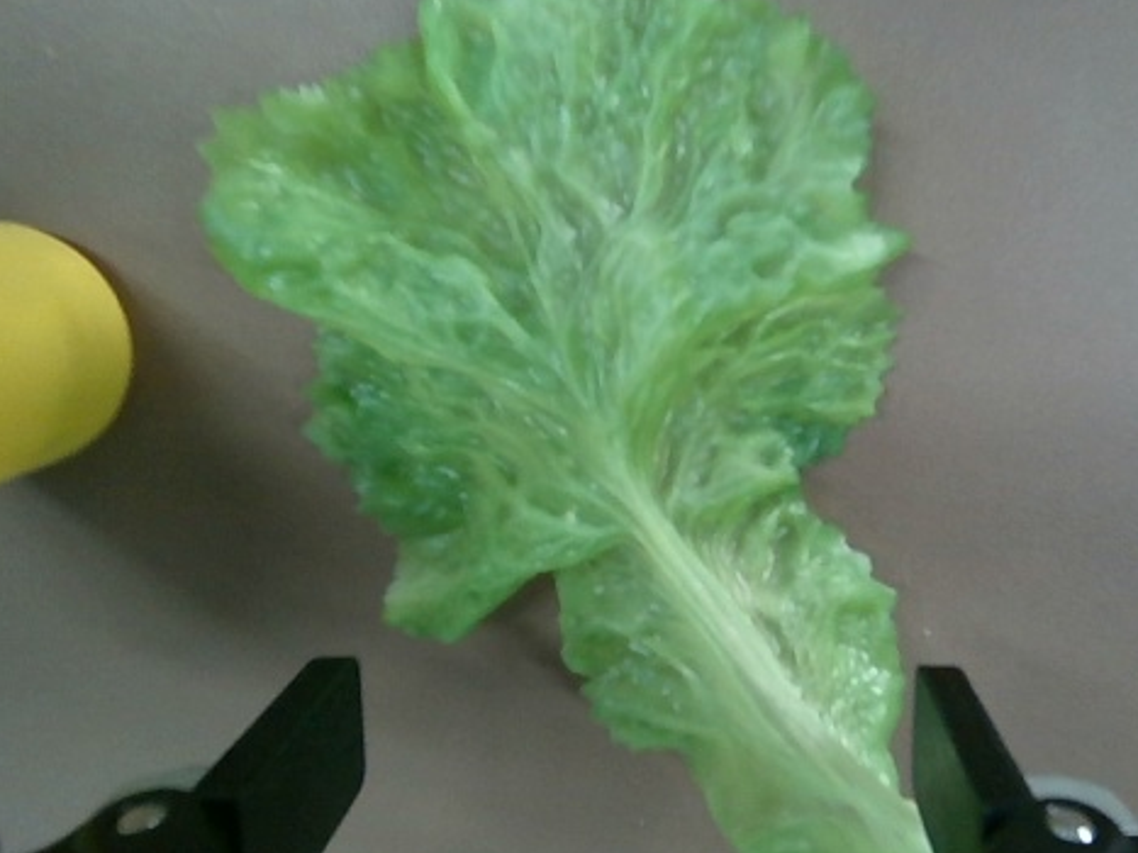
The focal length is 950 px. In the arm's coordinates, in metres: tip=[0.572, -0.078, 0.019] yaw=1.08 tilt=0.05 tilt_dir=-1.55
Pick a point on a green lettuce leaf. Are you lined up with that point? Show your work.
Green lettuce leaf: pixel (569, 227)
Going straight down, the gripper lands at: (646, 683)
Error right in the picture ≈ -0.012 m
Error up in the picture ≈ 0.079 m
Picture right, in the arm's axes = (cos(yaw), sin(yaw)) = (cos(1.08), sin(1.08)) = (0.471, 0.882)
Picture up, in the arm's axes = (-sin(yaw), cos(yaw)) = (-0.882, 0.471)
Move = error right × picture right + error up × picture up = -0.012 × (0.471, 0.882) + 0.079 × (-0.882, 0.471) = (-0.075, 0.027) m
Target = tip + move = (0.572, -0.078) + (-0.075, 0.027) = (0.497, -0.051) m
Length of the move = √((-0.075)² + 0.027²) = 0.080 m
Lined up (within 0.02 m)? 0.080 ≥ 0.02, so no
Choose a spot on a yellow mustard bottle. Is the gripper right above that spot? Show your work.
Yellow mustard bottle: pixel (28, 344)
Going straight down, the gripper lands at: (646, 683)
Error right in the picture ≈ -0.103 m
Error up in the picture ≈ 0.061 m
Picture right, in the arm's axes = (cos(yaw), sin(yaw)) = (cos(1.08), sin(1.08)) = (0.471, 0.882)
Picture up, in the arm's axes = (-sin(yaw), cos(yaw)) = (-0.882, 0.471)
Move = error right × picture right + error up × picture up = -0.103 × (0.471, 0.882) + 0.061 × (-0.882, 0.471) = (-0.102, -0.062) m
Target = tip + move = (0.572, -0.078) + (-0.102, -0.062) = (0.470, -0.140) m
Length of the move = √((-0.102)² + (-0.062)²) = 0.119 m
Lined up (within 0.02 m)? 0.119 ≥ 0.02, so no
